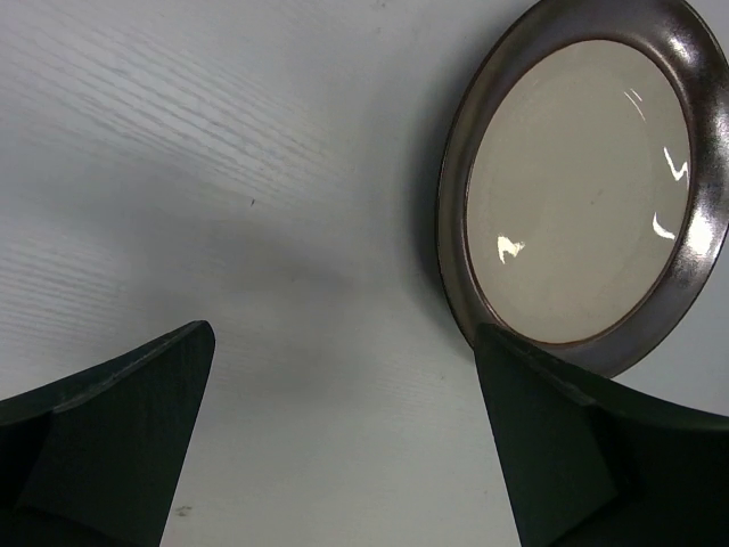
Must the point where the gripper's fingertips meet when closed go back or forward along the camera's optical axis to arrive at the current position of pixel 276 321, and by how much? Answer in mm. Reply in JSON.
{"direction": "forward", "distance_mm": 69}

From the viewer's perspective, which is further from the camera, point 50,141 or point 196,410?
point 50,141

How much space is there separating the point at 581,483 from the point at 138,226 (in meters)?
0.18

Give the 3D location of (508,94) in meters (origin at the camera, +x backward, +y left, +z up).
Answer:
(-0.235, -0.079, 0.099)

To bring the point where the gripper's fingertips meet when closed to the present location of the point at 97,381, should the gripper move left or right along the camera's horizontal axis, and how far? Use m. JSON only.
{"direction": "left", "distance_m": 0.050}

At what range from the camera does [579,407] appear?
0.261 feet

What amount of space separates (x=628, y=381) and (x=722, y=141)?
0.567 feet

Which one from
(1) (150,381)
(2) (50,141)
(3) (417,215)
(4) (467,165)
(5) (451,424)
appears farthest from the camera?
(5) (451,424)

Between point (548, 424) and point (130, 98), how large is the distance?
0.18 meters

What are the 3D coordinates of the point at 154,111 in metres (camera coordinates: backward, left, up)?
(-0.179, 0.083, 0.069)

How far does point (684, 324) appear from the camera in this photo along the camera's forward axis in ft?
1.12

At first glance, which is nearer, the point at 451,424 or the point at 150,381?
the point at 150,381

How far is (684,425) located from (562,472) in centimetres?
3.1

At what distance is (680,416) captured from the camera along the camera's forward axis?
0.07m

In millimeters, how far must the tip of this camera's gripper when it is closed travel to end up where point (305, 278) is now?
75

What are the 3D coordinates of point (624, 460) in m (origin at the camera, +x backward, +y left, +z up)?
(-0.066, -0.040, -0.027)

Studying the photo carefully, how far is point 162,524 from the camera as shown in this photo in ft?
0.37

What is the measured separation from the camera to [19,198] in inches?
6.65

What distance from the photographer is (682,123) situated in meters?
0.28

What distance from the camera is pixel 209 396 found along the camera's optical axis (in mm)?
214

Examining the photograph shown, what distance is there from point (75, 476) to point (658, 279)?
0.34 meters

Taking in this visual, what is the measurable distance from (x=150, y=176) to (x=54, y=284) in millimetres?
59

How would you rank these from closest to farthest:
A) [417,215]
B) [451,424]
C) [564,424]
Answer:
[564,424], [417,215], [451,424]

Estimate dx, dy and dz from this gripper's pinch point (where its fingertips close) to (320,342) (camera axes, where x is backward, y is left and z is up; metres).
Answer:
(-0.080, 0.015, -0.015)

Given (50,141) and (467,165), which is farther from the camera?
(467,165)

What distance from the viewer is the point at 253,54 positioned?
187 mm

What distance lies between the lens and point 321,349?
231 mm
